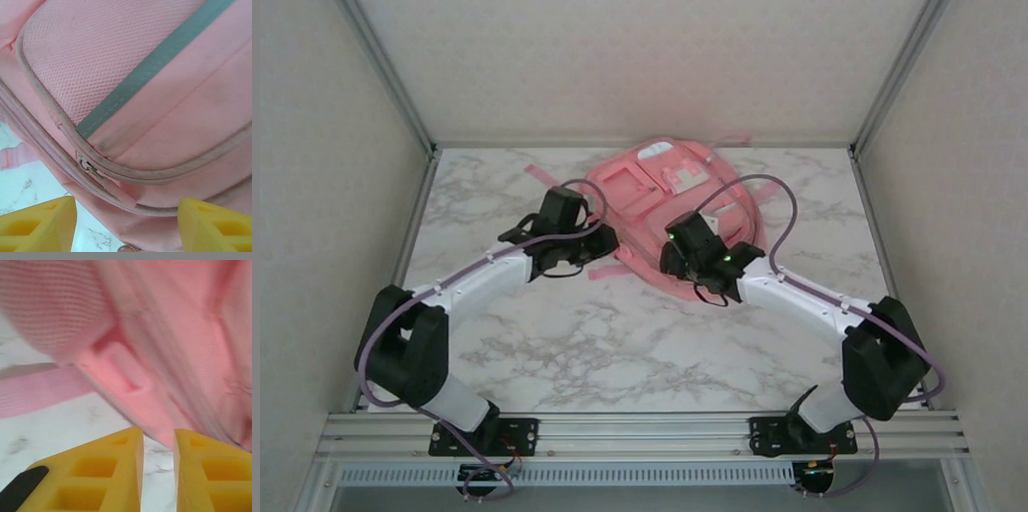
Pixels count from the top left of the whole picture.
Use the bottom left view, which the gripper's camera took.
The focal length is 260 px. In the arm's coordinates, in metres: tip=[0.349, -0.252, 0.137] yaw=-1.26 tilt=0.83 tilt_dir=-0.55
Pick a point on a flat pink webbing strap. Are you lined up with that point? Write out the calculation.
Flat pink webbing strap: at (12, 396)
Where the gripper would land, going straight down: (53, 399)
Offset right in the picture ≈ -0.028 m
Offset up in the picture ≈ 0.005 m
Picture right, in the arm's axes = (cos(yaw), sin(yaw)) = (cos(-1.26), sin(-1.26)) = (0.306, -0.952)
Picture up, in the arm's axes = (-sin(yaw), cos(yaw)) = (0.952, 0.306)
Move = offset right × picture right + offset up × picture up = -0.028 × (0.306, -0.952) + 0.005 × (0.952, 0.306) = (-0.004, 0.028) m
Goal = tip + move = (0.349, -0.252) + (-0.004, 0.028) = (0.345, -0.224) m
Length of the move = √((-0.004)² + 0.028²) = 0.028 m
Lined up (within 0.02 m)? 0.028 ≥ 0.02, so no
